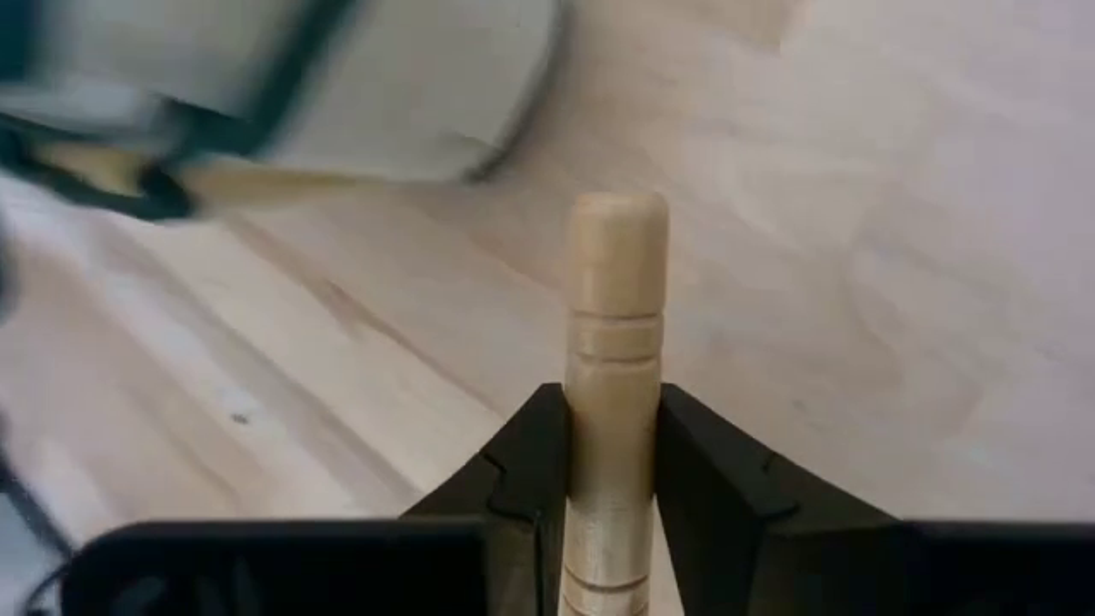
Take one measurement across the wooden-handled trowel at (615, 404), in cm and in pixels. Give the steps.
Actual span ≈ 1.5 cm
Edge pixels: (566, 403), (658, 406)
Span in pixels = sqrt((658 - 566)^2 + (406 - 403)^2) = 92 px
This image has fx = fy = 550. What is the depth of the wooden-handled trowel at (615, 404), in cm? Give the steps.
Distance = focal length * actual span / span in pixels = 550 * 1.5 / 92 = 9.0 cm
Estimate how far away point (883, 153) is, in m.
0.143
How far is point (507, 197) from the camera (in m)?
0.190
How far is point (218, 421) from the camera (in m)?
0.261
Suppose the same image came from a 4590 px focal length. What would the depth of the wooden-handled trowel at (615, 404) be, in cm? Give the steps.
Distance = focal length * actual span / span in pixels = 4590 * 1.5 / 92 = 74.8 cm
